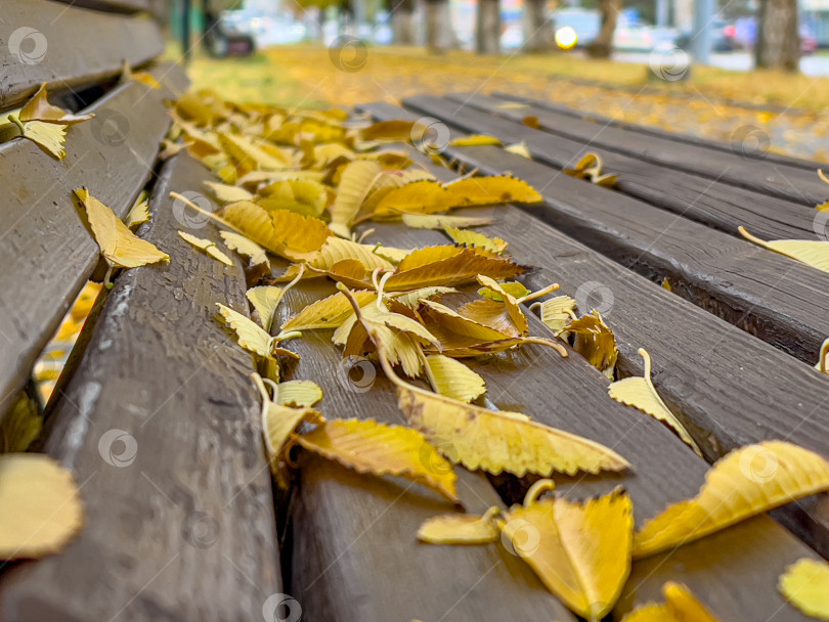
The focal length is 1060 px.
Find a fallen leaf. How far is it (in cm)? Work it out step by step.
Location: (649, 401)
Edges: (626, 378), (701, 456)
Apparent size = sqrt((701 - 626)**2 + (456 - 378)**2) = 108 px
Actual size ~ 3.1 cm
Depth = focal length * actual size / apparent size = 1060 * 3.1 / 108 = 30.4 cm
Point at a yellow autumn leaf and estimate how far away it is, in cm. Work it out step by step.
Location: (498, 437)
Edges: (398, 406), (623, 470)
Apparent size = sqrt((623 - 398)**2 + (470 - 406)**2) = 234 px
Actual size ~ 6.2 cm
Depth = focal length * actual size / apparent size = 1060 * 6.2 / 234 = 28.1 cm
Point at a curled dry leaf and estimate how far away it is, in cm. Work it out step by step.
Location: (382, 452)
Edges: (296, 436), (455, 475)
Apparent size = sqrt((455 - 296)**2 + (475 - 436)**2) = 164 px
Actual size ~ 4.3 cm
Depth = focal length * actual size / apparent size = 1060 * 4.3 / 164 = 27.8 cm
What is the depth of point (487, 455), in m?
0.280
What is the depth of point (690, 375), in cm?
31.3
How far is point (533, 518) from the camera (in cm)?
26.3
